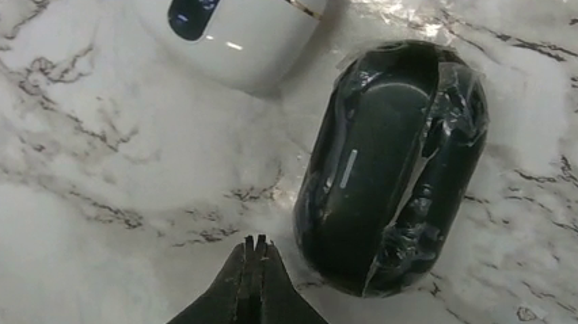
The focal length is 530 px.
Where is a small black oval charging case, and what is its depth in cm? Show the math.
Position in the image: (398, 151)
Opposite edges: (346, 290), (434, 45)
Span in pixels = √((434 - 346)² + (290 - 45)²) = 260 px
True span ≈ 6.3 cm
Depth = focal length · true span / span in pixels = 530 · 6.3 / 260 = 12.8 cm
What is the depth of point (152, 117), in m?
0.174
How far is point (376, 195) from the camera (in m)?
0.127
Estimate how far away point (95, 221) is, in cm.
18.9
